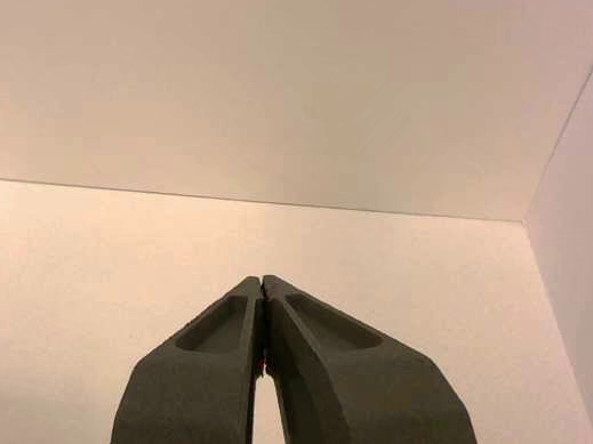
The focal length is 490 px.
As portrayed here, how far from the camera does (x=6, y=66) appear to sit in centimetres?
58.9

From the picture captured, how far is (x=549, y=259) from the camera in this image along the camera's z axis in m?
0.64

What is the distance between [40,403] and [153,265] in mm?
208

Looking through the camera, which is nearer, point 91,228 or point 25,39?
point 25,39

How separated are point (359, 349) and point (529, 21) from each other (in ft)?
1.82

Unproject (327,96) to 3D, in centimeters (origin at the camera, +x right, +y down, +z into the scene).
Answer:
(3.6, -15.4, 60.0)

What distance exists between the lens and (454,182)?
67.8 cm

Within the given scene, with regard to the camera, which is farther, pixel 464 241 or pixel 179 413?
pixel 464 241

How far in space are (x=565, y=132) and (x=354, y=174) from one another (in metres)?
0.25

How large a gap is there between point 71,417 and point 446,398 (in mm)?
493

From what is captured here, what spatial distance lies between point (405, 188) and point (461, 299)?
16.6cm

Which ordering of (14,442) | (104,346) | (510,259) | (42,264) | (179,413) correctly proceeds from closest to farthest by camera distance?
(179,413), (14,442), (104,346), (42,264), (510,259)

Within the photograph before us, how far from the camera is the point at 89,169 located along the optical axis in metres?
0.70

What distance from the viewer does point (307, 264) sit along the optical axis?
63.6 centimetres

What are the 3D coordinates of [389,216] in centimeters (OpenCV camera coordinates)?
(12.8, -0.9, 70.9)

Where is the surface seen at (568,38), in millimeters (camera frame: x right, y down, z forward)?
(286, -196, 546)

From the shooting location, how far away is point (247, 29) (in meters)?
0.55

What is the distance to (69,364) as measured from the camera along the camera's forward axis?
19.95 inches

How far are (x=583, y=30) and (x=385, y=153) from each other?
24.2 cm

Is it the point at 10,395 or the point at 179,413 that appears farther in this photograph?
the point at 10,395

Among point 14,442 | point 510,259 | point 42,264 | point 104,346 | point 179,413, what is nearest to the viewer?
point 179,413

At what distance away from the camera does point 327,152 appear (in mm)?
655

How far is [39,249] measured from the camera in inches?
24.40
